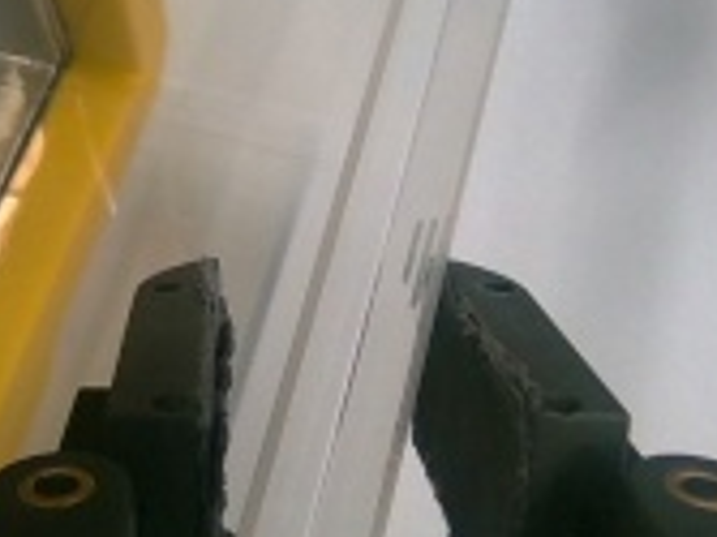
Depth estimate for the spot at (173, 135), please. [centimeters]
Its depth is about 21.1 cm.
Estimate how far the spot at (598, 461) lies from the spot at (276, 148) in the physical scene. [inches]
That's roughly 5.8 in.
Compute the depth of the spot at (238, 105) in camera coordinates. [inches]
Its depth is about 8.4 in.
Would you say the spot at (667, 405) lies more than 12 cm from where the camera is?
Yes.
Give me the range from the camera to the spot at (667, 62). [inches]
It's roughly 8.9 in from the lens.
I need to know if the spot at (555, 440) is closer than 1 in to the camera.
No.
